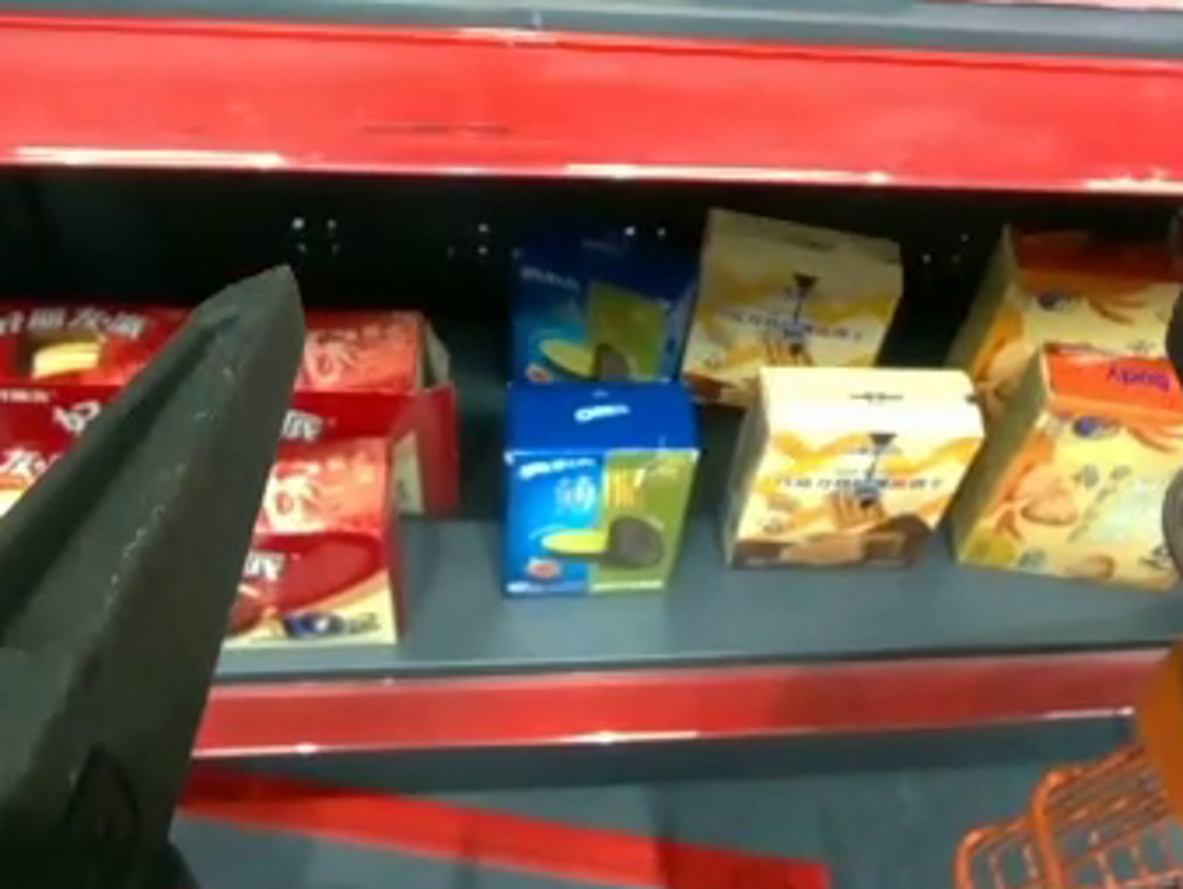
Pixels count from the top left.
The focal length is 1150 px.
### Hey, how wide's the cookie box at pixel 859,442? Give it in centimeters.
11.8 centimeters.

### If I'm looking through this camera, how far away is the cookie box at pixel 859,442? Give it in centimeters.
55.4 centimeters.

